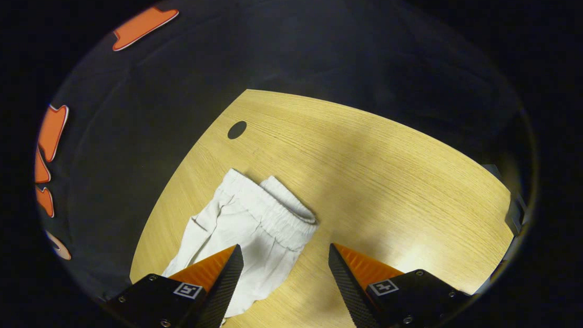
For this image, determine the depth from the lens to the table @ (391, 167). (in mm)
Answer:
Somewhere near 196 millimeters.
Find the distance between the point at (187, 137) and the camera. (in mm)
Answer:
Its depth is about 429 millimeters.
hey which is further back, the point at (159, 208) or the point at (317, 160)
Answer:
The point at (159, 208) is the farther one.
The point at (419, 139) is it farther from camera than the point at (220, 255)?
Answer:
yes
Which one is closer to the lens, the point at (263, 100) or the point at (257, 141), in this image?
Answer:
The point at (257, 141) sits closer.
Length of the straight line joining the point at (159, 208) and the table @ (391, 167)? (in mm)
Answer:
roughly 589 millimeters
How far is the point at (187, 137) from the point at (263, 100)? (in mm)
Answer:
~256 millimeters
